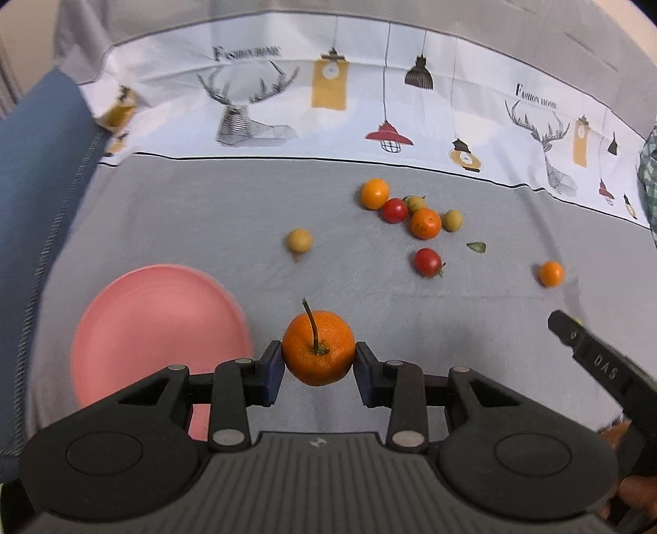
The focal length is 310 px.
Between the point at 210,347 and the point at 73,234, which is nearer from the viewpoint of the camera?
the point at 210,347

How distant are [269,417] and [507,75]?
72.3 cm

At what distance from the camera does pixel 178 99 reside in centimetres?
45.3

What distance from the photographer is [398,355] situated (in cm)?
30.2

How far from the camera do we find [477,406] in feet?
0.225

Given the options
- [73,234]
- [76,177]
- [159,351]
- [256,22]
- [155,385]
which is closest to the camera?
[155,385]

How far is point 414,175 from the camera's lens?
0.425 meters

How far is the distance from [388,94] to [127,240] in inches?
19.15

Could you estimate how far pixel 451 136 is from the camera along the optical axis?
0.477 meters

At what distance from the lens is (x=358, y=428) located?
10.36 inches

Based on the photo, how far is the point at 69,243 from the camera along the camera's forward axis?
30.0 centimetres

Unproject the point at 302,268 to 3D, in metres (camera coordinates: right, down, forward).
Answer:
(-0.020, -0.008, 0.342)

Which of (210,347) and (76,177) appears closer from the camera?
(210,347)

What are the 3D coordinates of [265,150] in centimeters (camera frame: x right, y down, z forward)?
(-8.3, -18.7, 42.5)

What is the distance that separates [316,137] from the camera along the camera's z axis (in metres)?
0.442

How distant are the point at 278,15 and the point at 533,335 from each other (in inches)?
23.95

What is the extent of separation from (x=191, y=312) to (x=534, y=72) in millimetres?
776

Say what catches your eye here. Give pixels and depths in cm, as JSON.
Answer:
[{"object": "small orange", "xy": [552, 273], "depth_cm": 34.1}, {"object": "pink plate", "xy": [156, 336], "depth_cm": 27.9}, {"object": "greenish fruit", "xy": [415, 203], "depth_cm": 37.6}, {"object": "red tomato", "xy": [396, 210], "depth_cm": 37.0}, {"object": "pale yellow fruit", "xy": [452, 221], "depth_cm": 37.4}, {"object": "lone yellow fruit", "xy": [300, 240], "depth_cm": 34.0}]
